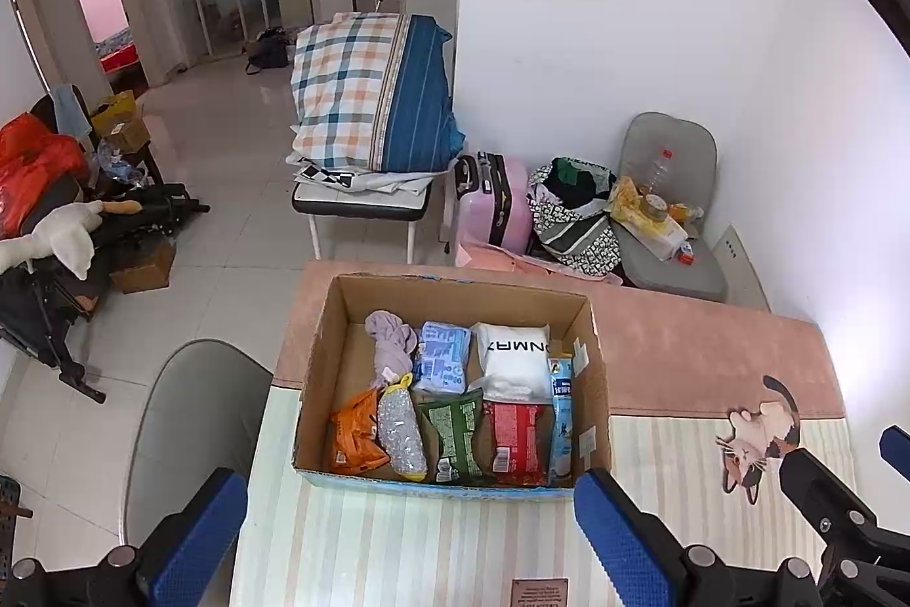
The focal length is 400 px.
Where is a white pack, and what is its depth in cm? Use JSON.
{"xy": [512, 355], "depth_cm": 49.5}
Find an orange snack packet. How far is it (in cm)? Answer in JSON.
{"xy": [356, 453], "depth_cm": 45.4}
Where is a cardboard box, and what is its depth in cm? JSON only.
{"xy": [144, 269], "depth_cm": 147.6}
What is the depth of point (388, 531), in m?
0.453
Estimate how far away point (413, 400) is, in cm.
52.9
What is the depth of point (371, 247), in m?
1.627
